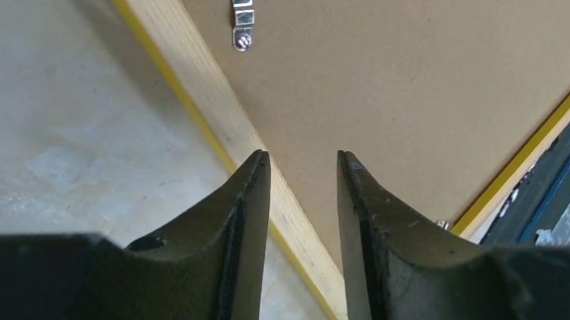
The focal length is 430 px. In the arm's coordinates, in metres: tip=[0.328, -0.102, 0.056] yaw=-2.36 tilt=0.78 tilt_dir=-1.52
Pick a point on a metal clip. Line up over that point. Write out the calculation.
Metal clip: at (242, 17)
Spot straight below the gripper: (251, 129)
Error right in the image ≈ -0.002 m
Error up in the image ≈ 0.047 m
Image right, in the arm's axes = (cos(yaw), sin(yaw)) = (cos(-2.36), sin(-2.36)) = (-0.710, -0.704)
Image up, in the arm's axes = (-sin(yaw), cos(yaw)) = (0.704, -0.710)
Move = error right × image right + error up × image up = -0.002 × (-0.710, -0.704) + 0.047 × (0.704, -0.710) = (0.035, -0.032) m
Target = tip + move = (0.328, -0.102) + (0.035, -0.032) = (0.363, -0.134) m
Distance to move = √(0.035² + (-0.032)²) = 0.047 m
Lined up to begin with (within 0.02 m)? 0.047 ≥ 0.02, so no
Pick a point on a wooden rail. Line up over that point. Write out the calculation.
Wooden rail: at (173, 38)
Spot straight below the gripper: (251, 129)
Error right in the image ≈ -0.030 m
Error up in the image ≈ 0.041 m
Image right, in the arm's axes = (cos(yaw), sin(yaw)) = (cos(-2.36), sin(-2.36)) = (-0.710, -0.704)
Image up, in the arm's axes = (-sin(yaw), cos(yaw)) = (0.704, -0.710)
Move = error right × image right + error up × image up = -0.030 × (-0.710, -0.704) + 0.041 × (0.704, -0.710) = (0.050, -0.008) m
Target = tip + move = (0.328, -0.102) + (0.050, -0.008) = (0.378, -0.110) m
Distance to move = √(0.050² + (-0.008)²) = 0.051 m
Lined up to begin with (within 0.02 m)? 0.051 ≥ 0.02, so no
